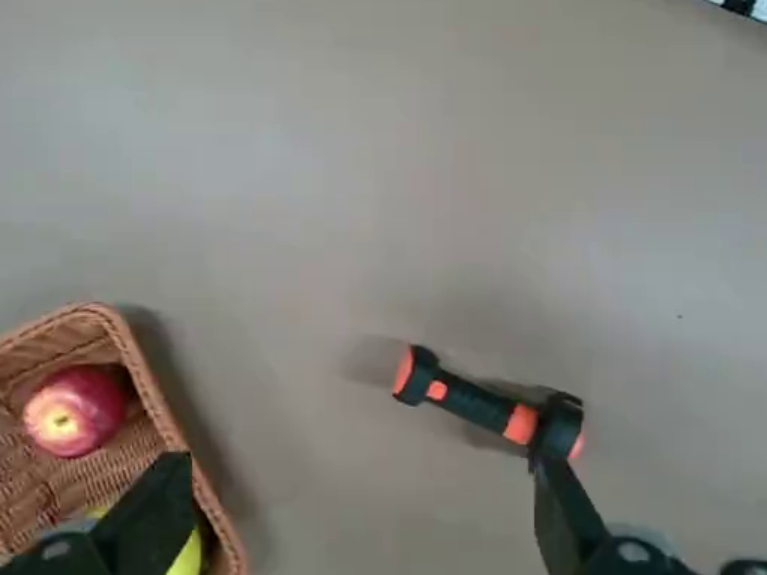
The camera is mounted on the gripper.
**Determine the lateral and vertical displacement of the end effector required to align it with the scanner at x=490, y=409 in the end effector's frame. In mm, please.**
82 mm right, 110 mm down

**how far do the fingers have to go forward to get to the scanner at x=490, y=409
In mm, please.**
340 mm

